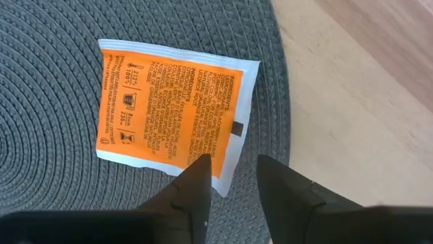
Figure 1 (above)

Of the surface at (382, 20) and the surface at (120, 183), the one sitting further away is the surface at (120, 183).
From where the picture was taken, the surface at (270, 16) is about 106 millimetres away.
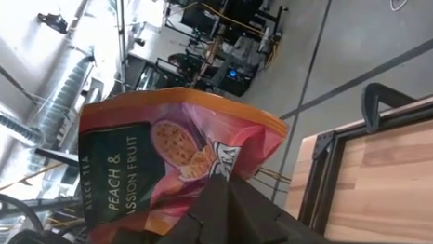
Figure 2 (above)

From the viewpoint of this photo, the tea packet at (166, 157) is 118 millimetres away.
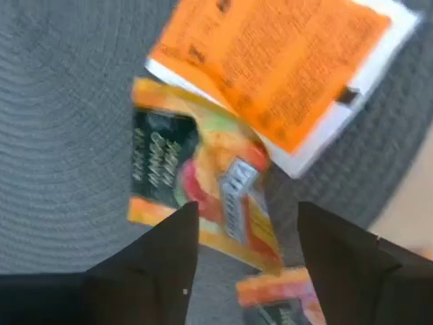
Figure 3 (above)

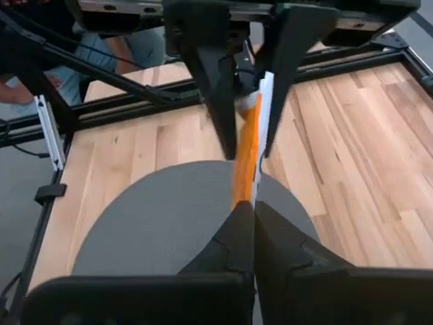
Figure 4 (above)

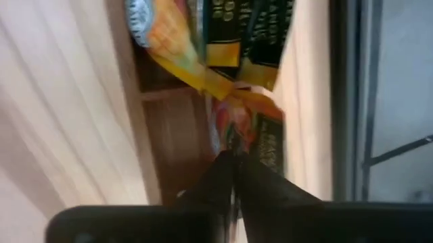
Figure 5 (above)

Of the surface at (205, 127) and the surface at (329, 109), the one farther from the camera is the surface at (329, 109).
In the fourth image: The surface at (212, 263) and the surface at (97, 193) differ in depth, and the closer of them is the surface at (212, 263).
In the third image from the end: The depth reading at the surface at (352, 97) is 105 millimetres.
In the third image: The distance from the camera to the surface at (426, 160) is 105 millimetres.
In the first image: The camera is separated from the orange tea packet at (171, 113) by 114 millimetres.
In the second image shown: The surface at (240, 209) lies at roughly 79 millimetres from the camera.
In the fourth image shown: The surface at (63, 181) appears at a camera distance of 583 millimetres.
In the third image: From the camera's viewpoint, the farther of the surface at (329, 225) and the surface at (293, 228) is the surface at (293, 228).
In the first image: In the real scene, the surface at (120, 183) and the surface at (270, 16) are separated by 121 millimetres, point to point.
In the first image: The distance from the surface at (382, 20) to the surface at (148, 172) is 139 millimetres.
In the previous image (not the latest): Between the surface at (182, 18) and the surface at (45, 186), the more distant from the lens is the surface at (45, 186).
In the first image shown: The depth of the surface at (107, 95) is 117 millimetres.
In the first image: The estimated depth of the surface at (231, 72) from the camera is 108 millimetres.
